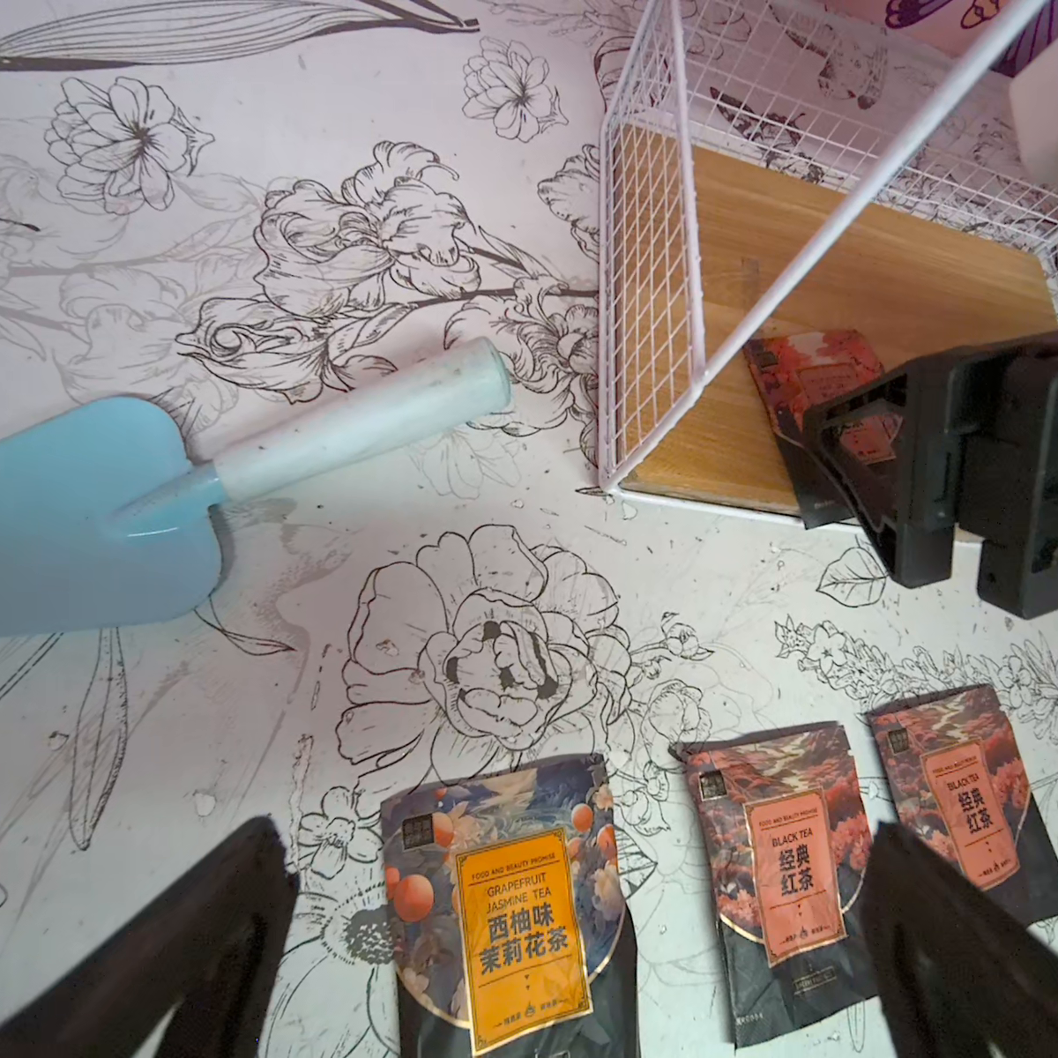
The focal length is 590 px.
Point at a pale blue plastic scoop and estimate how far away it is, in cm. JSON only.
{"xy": [55, 534], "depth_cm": 18.1}
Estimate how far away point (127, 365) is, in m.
0.209
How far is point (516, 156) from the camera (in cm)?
29.1
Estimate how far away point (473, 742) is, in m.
0.205
